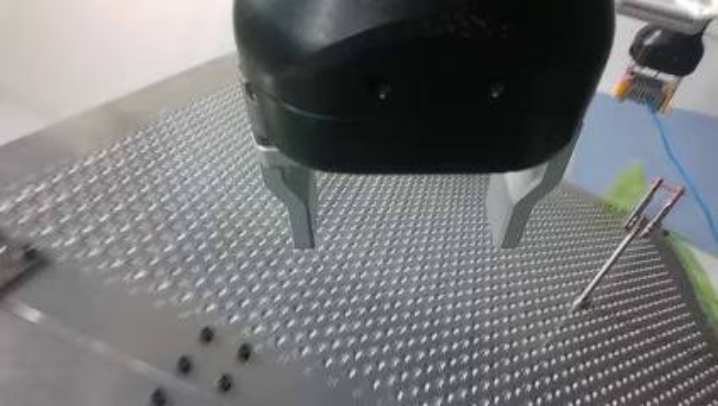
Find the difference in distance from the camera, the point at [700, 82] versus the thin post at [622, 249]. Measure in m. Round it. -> Depth difference is 0.69m.
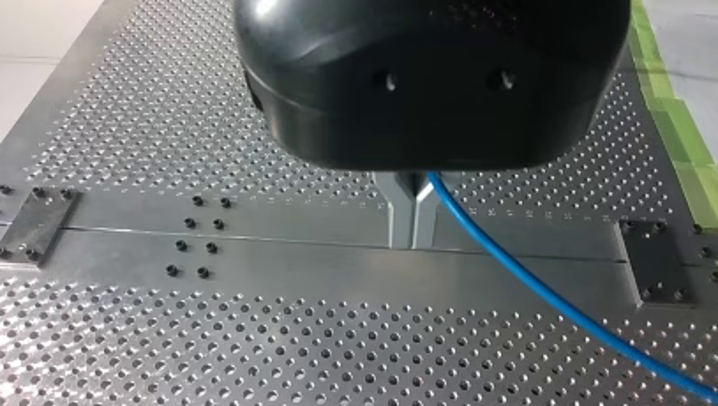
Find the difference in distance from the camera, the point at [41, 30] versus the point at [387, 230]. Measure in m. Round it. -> Depth difference is 1.19m.
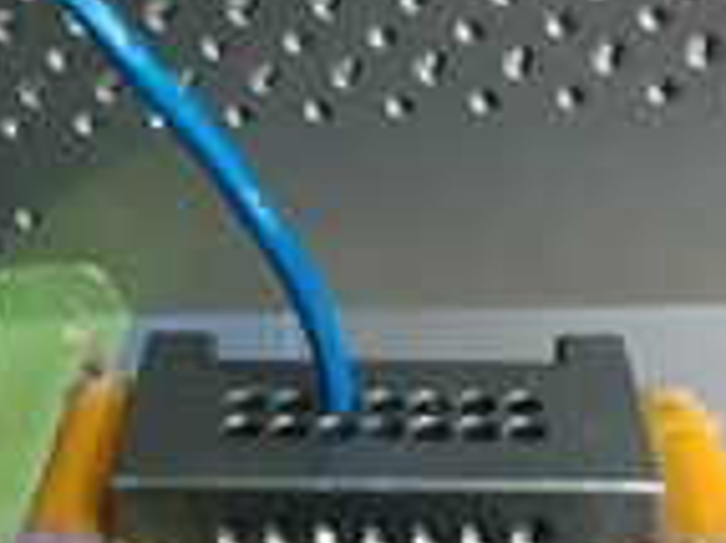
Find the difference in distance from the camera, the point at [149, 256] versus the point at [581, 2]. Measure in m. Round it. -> Depth difference is 0.08m.
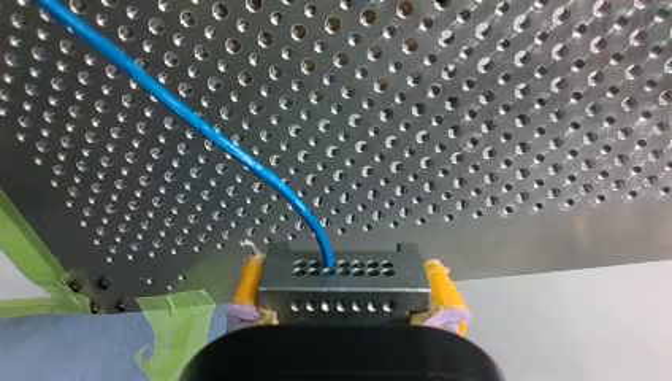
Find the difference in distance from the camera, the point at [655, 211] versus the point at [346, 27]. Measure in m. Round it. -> Depth difference is 0.06m.
